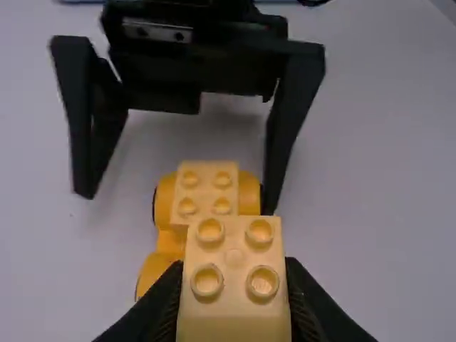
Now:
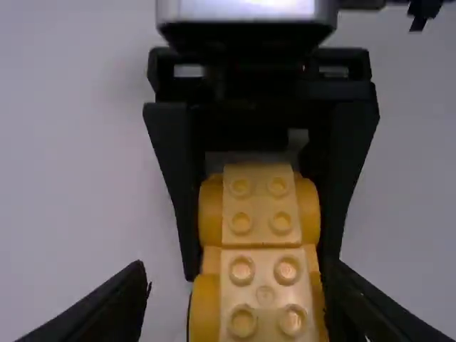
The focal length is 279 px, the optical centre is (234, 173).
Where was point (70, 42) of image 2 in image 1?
hidden
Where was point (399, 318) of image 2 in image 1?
on the gripper
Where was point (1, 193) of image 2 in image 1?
[2, 196]
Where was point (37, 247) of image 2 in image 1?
[37, 245]
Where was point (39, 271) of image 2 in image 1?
[39, 267]
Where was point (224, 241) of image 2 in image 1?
moved
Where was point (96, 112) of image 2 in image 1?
hidden
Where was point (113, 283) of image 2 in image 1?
on the gripper
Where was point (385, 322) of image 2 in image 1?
on the gripper
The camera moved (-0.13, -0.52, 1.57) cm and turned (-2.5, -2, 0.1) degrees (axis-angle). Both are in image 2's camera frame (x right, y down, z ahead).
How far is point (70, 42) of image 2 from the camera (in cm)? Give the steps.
Match in image 1: hidden, so can't triangulate
Depth by eye ≈ 27.2 cm
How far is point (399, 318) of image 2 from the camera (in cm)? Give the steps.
Match in image 1: it moves with the camera, so can't triangulate
Depth by eye ≈ 5.7 cm
